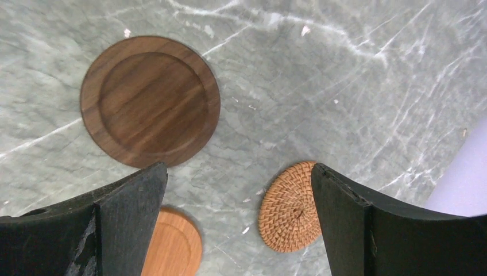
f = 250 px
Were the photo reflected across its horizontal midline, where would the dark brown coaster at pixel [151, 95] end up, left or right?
left

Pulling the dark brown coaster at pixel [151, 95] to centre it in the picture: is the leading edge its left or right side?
right

